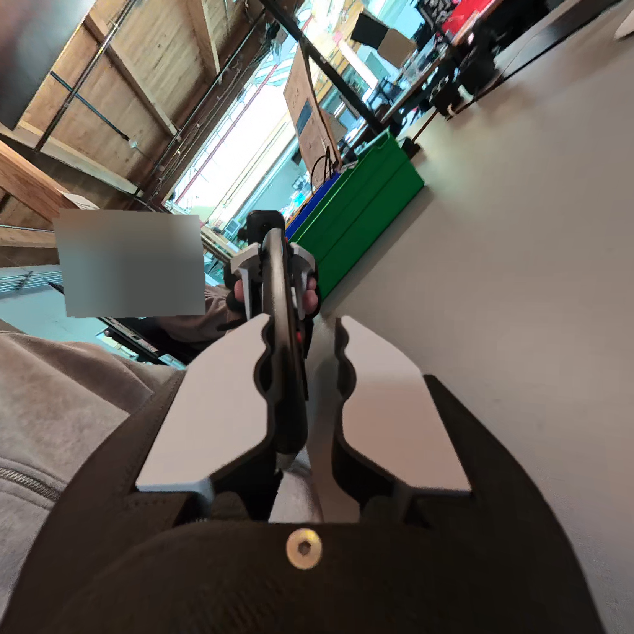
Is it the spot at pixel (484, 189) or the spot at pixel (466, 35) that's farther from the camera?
the spot at pixel (466, 35)
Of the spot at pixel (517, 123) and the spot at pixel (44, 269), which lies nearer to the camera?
the spot at pixel (517, 123)
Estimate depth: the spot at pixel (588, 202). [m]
approx. 0.208 m
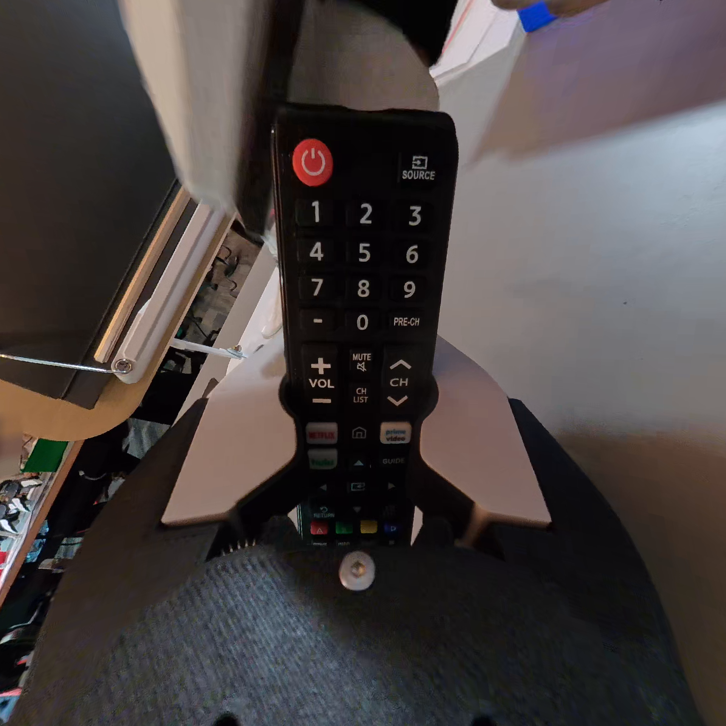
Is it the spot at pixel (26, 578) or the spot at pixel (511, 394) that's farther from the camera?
the spot at pixel (26, 578)
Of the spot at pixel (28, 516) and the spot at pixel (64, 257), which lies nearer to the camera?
the spot at pixel (64, 257)
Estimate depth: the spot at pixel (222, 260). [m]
approx. 3.375 m
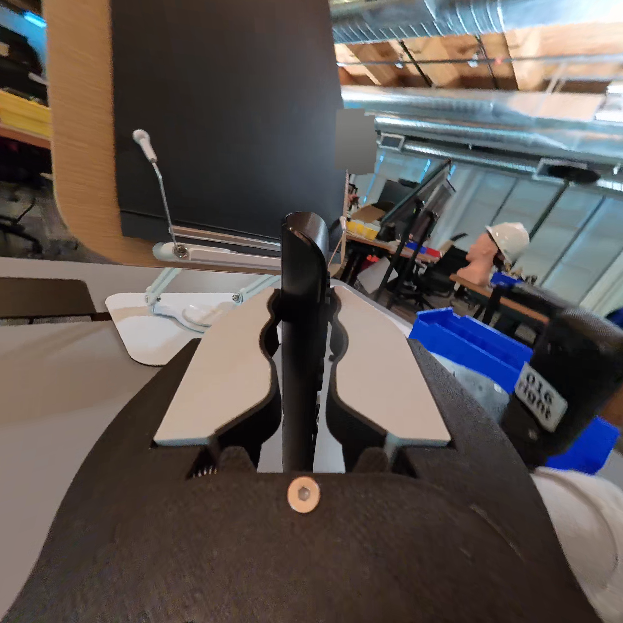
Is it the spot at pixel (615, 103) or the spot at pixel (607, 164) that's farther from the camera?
the spot at pixel (607, 164)
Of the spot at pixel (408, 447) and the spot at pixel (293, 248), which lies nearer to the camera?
the spot at pixel (408, 447)
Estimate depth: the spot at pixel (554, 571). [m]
approx. 0.045 m
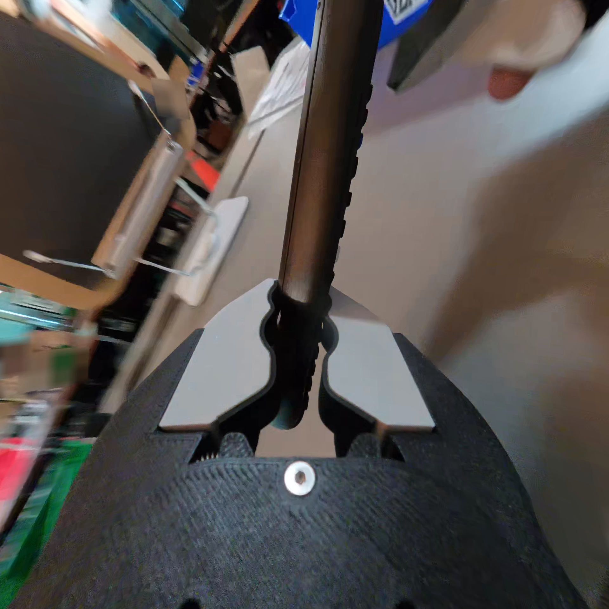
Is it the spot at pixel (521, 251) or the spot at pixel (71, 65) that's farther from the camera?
the spot at pixel (71, 65)
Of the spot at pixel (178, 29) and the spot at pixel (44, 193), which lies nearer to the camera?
the spot at pixel (44, 193)
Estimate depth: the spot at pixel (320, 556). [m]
approx. 0.041 m
